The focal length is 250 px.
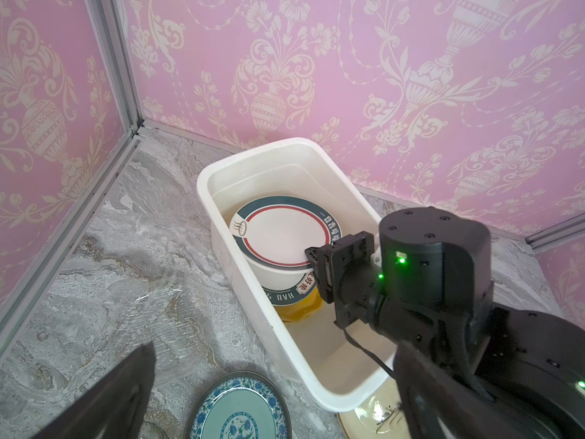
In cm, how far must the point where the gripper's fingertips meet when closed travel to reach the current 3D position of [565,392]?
17.2

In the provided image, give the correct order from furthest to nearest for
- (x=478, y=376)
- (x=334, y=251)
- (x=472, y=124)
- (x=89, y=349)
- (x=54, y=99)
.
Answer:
1. (x=472, y=124)
2. (x=54, y=99)
3. (x=89, y=349)
4. (x=334, y=251)
5. (x=478, y=376)

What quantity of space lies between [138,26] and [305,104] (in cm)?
35.3

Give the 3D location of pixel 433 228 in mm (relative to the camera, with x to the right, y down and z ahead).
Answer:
(102, 6, 188)

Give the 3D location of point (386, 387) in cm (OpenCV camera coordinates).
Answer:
(16.3, 27.5, 45.0)

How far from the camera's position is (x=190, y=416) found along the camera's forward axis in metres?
0.34

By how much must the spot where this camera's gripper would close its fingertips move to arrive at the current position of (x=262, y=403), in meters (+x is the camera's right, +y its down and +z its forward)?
(-0.039, 0.215, 0.287)

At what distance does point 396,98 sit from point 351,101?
0.09 metres

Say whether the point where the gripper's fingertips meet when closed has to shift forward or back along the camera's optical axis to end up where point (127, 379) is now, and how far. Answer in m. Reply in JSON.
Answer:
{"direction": "back", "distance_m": 0.018}

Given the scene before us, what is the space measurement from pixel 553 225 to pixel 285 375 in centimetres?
87.1

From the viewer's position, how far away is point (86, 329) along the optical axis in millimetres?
354

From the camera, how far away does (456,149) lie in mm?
591

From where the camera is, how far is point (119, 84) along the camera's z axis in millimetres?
506

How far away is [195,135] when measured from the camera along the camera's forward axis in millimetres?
609

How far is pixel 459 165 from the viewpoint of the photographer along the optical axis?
2.060 feet

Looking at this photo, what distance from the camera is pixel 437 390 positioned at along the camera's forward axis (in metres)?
0.07

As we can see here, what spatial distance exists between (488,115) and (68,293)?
2.698ft

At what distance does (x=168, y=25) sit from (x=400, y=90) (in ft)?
1.50

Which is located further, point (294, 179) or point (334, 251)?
point (294, 179)

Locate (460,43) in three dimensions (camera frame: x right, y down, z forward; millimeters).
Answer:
(279, -275, 430)

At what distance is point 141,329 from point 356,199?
39.3 centimetres

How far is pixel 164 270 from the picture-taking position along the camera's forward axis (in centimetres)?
42.9

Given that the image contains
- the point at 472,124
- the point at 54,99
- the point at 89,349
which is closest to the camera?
the point at 89,349

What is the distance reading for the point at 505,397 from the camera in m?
0.16

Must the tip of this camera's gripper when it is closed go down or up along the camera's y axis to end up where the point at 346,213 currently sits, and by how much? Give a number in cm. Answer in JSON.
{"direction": "up", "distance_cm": 6.0}

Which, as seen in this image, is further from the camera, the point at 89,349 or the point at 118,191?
the point at 118,191

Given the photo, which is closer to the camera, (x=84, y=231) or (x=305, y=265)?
(x=305, y=265)
